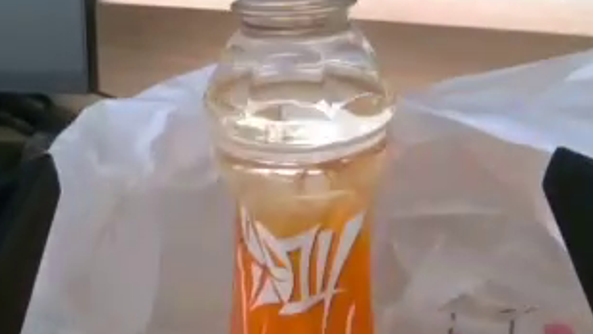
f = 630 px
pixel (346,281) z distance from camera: 0.23 m
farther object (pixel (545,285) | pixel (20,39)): pixel (20,39)
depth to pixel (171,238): 0.28 m
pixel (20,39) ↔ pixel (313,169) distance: 0.34 m
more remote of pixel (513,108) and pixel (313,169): pixel (513,108)
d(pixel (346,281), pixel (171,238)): 0.09 m
